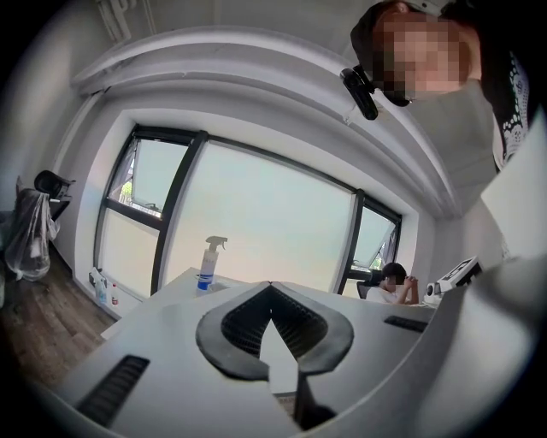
The surface at (166,189) and the surface at (334,249) are 1.71 m apart.
The surface at (247,225) and the surface at (296,197) are 0.50 m apart.
The surface at (329,144) and the surface at (241,215) are 0.90 m apart.
The camera sees the surface at (245,223) at a depth of 1.06 m.
Relative to the camera, the surface at (166,189) sits at a depth of 0.98 m.
The distance from the camera to the surface at (296,197) comes out to 1.15 m.
Of the surface at (334,249) and the surface at (329,144), the one nearer the lens is the surface at (329,144).
The distance from the camera to the surface at (247,225) is 1.06 m.
